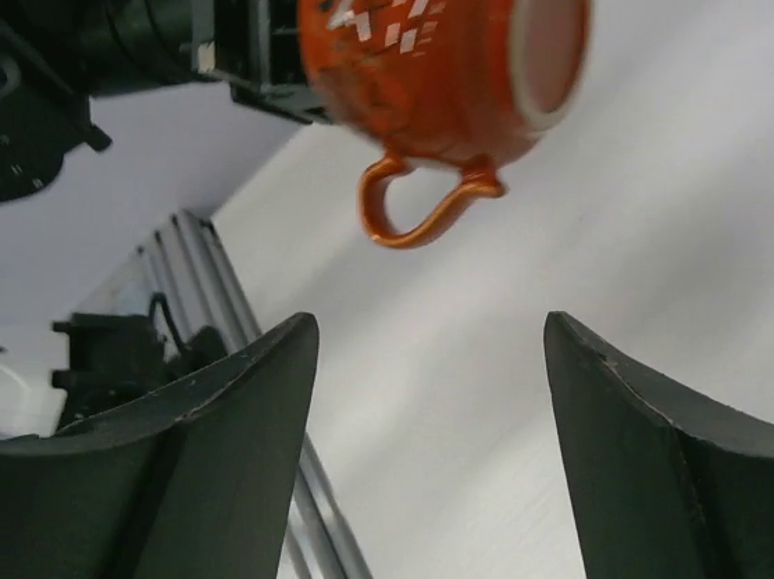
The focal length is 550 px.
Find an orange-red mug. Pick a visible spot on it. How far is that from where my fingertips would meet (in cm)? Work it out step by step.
Where the fingertips would meet: at (430, 324), depth ≈ 14.9 cm
Orange-red mug: at (446, 20), depth ≈ 12.7 cm
Forward = object depth - fingertip depth = 12.7 - 14.9 = -2.2 cm
Right of the fingertips ≈ 0.4 cm
Down from the fingertips ≈ -7.4 cm
Distance = √(forward² + right² + down²) = √((-2.2)² + 0.4² + (-7.4)²) = 7.7 cm
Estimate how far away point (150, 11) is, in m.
0.218
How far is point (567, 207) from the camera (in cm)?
41.9
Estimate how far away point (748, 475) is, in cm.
5.4
